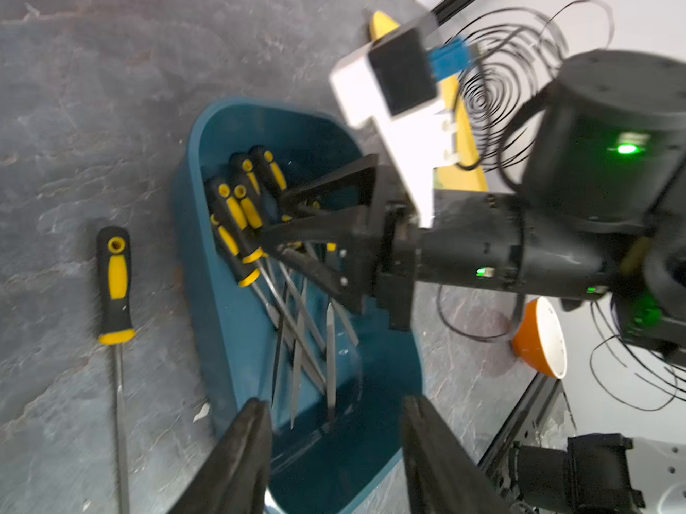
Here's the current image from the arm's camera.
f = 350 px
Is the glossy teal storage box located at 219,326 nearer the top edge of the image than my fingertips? yes
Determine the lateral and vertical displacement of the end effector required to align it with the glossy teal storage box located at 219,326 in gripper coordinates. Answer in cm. left: 6.0 and down: 4.1
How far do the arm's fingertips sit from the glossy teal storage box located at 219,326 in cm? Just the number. 10.3
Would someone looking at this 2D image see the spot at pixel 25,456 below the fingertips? yes
